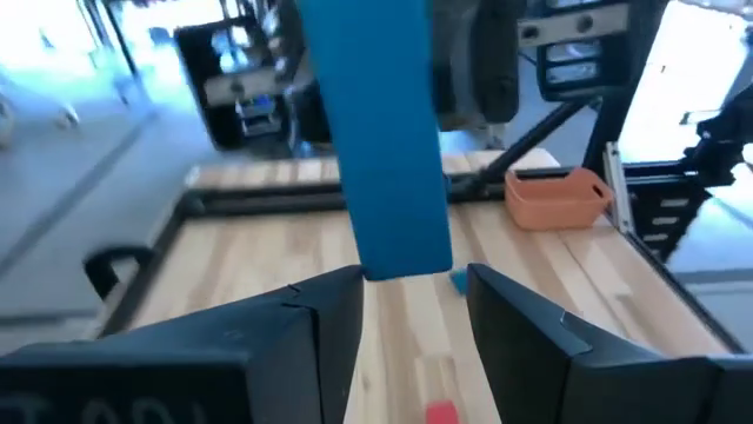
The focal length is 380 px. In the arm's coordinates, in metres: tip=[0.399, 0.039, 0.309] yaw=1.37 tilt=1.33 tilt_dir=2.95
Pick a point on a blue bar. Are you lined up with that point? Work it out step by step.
Blue bar: pixel (388, 141)
Going straight down, the gripper lands at: (415, 282)
Error right in the picture ≈ -0.006 m
Error up in the picture ≈ 0.006 m
Picture right, in the arm's axes = (cos(yaw), sin(yaw)) = (cos(1.37), sin(1.37)) = (0.199, 0.980)
Picture up, in the arm's axes = (-sin(yaw), cos(yaw)) = (-0.980, 0.199)
Move = error right × picture right + error up × picture up = -0.006 × (0.199, 0.980) + 0.006 × (-0.980, 0.199) = (-0.007, -0.005) m
New position = tip + move = (0.399, 0.039) + (-0.007, -0.005) = (0.392, 0.034) m
Distance to move = √((-0.007)² + (-0.005)²) = 0.009 m
Lined up (within 0.02 m)? 0.009 < 0.02, so yes
